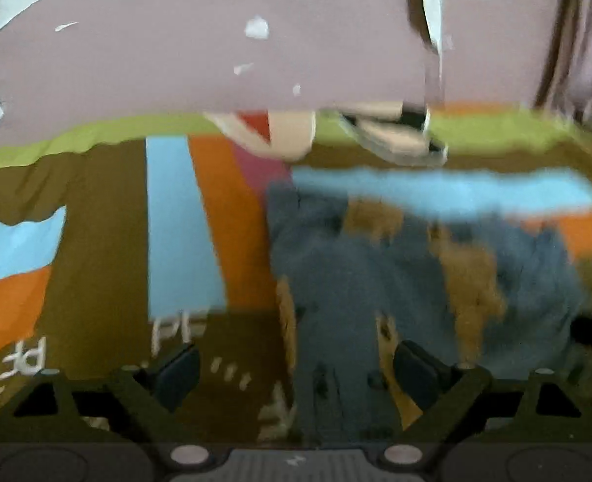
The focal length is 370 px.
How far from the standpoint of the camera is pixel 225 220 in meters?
0.27

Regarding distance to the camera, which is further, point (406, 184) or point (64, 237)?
point (406, 184)

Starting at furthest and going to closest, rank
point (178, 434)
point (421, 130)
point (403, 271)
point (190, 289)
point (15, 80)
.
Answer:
point (421, 130), point (15, 80), point (190, 289), point (403, 271), point (178, 434)

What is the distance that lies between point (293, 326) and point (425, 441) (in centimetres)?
12.2

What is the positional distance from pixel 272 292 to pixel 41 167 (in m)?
0.25

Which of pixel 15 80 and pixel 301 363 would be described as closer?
pixel 301 363

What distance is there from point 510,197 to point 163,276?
344 mm

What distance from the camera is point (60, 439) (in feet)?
0.18

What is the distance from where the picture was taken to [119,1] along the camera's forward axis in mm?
291

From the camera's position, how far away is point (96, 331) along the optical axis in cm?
18.6

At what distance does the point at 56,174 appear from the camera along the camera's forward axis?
10.88 inches

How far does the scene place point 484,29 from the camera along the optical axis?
1.525 ft

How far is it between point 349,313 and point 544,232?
179 millimetres

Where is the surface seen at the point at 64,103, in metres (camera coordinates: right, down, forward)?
(-0.263, -0.159, 0.333)

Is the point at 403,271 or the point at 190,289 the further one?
the point at 190,289

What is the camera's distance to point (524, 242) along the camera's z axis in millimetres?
227

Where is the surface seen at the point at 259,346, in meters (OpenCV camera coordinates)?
(-0.020, 0.058, 0.195)

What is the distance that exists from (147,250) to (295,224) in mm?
105

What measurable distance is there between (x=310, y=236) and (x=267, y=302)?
0.156ft

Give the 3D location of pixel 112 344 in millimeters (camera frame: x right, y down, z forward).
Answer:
(-103, 57, 180)

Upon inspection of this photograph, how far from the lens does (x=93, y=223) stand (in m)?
0.25

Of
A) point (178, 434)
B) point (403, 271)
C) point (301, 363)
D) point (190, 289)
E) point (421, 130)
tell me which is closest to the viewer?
point (178, 434)

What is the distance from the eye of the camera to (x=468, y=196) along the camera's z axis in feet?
1.09
